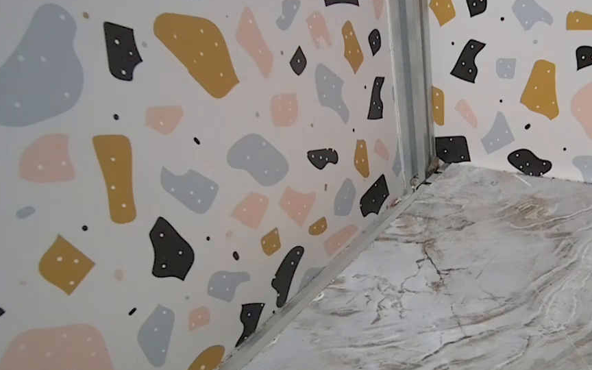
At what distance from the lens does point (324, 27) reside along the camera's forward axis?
0.424 meters

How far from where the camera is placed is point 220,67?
0.351m

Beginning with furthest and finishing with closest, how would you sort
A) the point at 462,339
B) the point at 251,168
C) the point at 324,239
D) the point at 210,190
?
the point at 324,239 > the point at 251,168 > the point at 210,190 > the point at 462,339

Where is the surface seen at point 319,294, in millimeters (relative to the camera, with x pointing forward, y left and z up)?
(345, -19, -77)

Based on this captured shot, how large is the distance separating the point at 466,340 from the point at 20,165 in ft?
0.828

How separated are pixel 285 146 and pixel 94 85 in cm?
14.8

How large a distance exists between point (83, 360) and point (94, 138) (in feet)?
0.392

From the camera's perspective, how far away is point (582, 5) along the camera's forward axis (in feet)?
1.301

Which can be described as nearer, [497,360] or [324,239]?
[497,360]

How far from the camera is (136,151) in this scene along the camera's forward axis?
314mm

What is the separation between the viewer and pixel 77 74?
288mm

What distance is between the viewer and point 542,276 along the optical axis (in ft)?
0.979

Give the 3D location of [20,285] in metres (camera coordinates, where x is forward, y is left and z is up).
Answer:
(0.274, 0.134, -0.051)

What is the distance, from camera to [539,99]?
0.446m

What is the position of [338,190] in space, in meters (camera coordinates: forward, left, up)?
(0.463, -0.044, -0.007)

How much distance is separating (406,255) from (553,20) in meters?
0.255

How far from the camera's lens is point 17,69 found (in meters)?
0.270

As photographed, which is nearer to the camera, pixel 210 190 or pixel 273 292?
pixel 210 190

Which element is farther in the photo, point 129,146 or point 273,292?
point 273,292

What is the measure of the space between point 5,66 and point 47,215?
67mm

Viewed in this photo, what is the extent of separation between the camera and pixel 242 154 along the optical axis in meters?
0.373

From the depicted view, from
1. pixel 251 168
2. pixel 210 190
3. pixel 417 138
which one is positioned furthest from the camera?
pixel 417 138

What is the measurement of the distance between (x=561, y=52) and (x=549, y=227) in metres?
0.170
